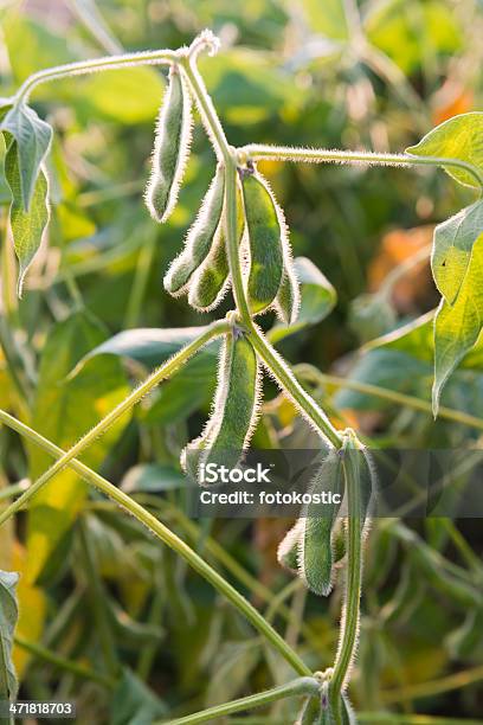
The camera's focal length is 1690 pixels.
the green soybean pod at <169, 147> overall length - 4.3 cm
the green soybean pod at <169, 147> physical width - 1.0 cm
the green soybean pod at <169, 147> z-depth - 46.7 cm
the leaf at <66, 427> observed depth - 59.7 cm
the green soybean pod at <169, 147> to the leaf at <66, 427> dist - 15.9 cm
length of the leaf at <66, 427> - 9.6 cm
